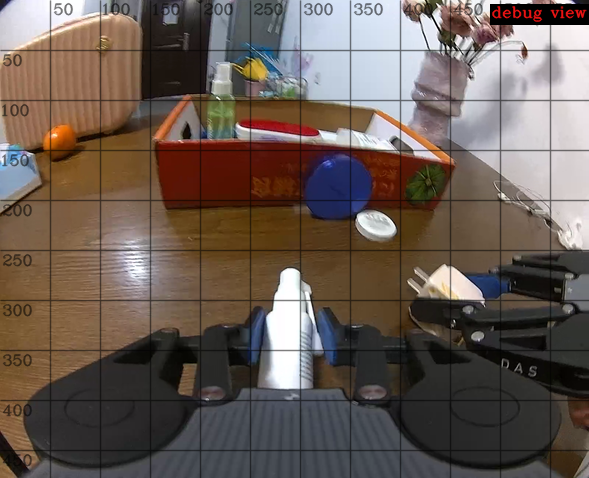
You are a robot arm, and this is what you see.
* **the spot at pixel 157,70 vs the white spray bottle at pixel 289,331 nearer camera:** The white spray bottle at pixel 289,331
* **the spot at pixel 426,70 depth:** 50.3 cm
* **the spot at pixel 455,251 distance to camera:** 26.4 cm
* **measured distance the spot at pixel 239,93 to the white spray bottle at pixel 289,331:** 308.1 cm
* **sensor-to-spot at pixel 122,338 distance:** 14.3 cm
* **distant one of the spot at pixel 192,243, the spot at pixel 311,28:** The spot at pixel 311,28
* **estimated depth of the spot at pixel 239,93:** 263.7 cm
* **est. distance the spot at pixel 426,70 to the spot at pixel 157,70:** 455.2 cm
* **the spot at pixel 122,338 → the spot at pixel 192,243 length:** 10.0 cm
